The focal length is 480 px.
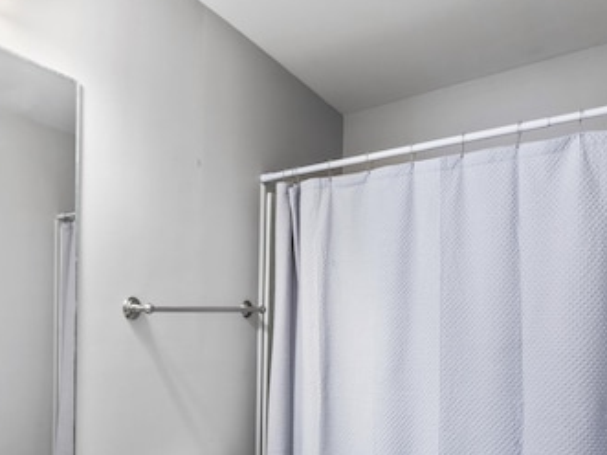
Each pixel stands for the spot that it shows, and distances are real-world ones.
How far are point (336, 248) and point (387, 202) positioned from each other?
0.75 ft

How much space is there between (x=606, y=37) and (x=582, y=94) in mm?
197

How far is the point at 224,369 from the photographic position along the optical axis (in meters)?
1.66

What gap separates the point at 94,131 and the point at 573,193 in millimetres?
1292

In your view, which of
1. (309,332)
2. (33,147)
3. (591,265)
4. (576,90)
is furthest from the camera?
(576,90)

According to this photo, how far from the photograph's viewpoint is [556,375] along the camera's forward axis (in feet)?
4.64

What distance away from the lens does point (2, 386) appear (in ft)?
3.18

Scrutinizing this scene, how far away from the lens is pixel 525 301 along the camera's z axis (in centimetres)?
149

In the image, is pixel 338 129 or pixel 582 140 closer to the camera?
pixel 582 140

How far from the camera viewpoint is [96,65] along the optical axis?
126 centimetres

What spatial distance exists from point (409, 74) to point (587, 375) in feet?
4.67

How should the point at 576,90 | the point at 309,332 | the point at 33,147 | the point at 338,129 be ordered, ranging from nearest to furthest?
the point at 33,147, the point at 309,332, the point at 576,90, the point at 338,129

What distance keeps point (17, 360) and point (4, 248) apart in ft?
0.89

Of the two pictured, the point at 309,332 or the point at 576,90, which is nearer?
the point at 309,332

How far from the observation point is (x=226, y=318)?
1684 mm

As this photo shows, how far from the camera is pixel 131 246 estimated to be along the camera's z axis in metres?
1.30

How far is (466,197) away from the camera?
161 cm

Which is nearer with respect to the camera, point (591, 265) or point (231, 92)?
point (591, 265)

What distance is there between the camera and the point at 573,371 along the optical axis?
140 centimetres

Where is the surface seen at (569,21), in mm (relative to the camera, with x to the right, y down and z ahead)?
(884, -693, 2005)

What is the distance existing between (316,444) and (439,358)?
517 mm

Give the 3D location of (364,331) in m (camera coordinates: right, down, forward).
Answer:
(0.19, 0.36, 1.67)

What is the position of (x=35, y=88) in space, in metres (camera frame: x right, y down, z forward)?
(-0.65, -0.34, 1.10)
